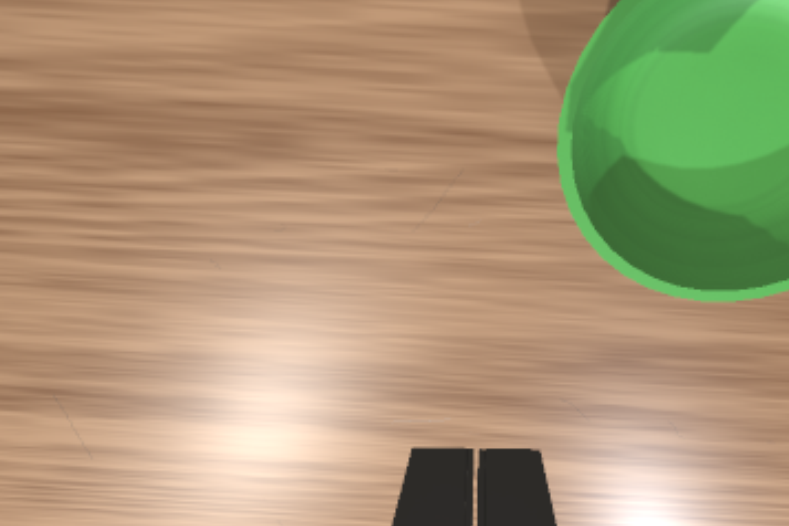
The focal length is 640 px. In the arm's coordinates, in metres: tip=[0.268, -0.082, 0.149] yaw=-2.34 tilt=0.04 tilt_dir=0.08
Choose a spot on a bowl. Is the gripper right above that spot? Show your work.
Bowl: pixel (756, 111)
Spot straight below the gripper: (487, 277)
Offset right in the picture ≈ 0.062 m
Offset up in the picture ≈ 0.049 m
Picture right, in the arm's axes = (cos(yaw), sin(yaw)) = (cos(-2.34), sin(-2.34)) = (-0.696, -0.718)
Picture up, in the arm's axes = (-sin(yaw), cos(yaw)) = (0.718, -0.696)
Move = offset right × picture right + offset up × picture up = 0.062 × (-0.696, -0.718) + 0.049 × (0.718, -0.696) = (-0.008, -0.079) m
Target = tip + move = (0.268, -0.082) + (-0.008, -0.079) = (0.260, -0.161) m
Distance to move = √((-0.008)² + (-0.079)²) = 0.079 m
Lined up (within 0.02 m)? 0.079 ≥ 0.02, so no
